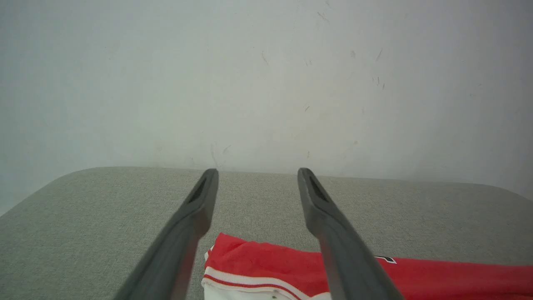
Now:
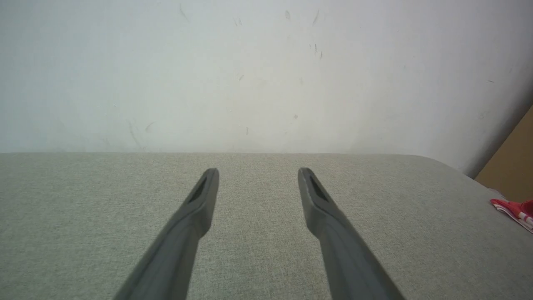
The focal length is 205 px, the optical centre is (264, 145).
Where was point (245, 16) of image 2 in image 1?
[315, 57]
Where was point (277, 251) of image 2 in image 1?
hidden
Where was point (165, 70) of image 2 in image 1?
[245, 103]
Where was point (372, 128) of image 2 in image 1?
[435, 157]
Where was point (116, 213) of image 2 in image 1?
[223, 222]
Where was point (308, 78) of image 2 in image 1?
[369, 108]
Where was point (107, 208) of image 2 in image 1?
[215, 216]
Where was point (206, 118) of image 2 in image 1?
[274, 143]
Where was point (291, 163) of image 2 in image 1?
[357, 189]
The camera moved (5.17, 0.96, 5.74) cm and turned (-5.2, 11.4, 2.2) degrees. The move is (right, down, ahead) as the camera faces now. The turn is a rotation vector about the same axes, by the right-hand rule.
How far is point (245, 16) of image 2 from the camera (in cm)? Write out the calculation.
In image 1: (315, 57)
Lens distortion: small
Corrected for the turn = (315, 57) rotated by (5.2, -11.4, -2.2) degrees = (271, 36)
Parallax in x = 271 - 245 = 26 px
Pixels from centre = 271 - 264 = 7 px
Depth = (focal length * move right - pixels from centre * move ahead) / parallax = (205 * 5.17 - 7 * 5.74) / 26 = (1059.85 - 40.18) / 26 = 1019.67 / 26 = 39.2 cm
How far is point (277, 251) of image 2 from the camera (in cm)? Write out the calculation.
In image 1: hidden, so can't triangulate
Estimated depth: about 20.1 cm
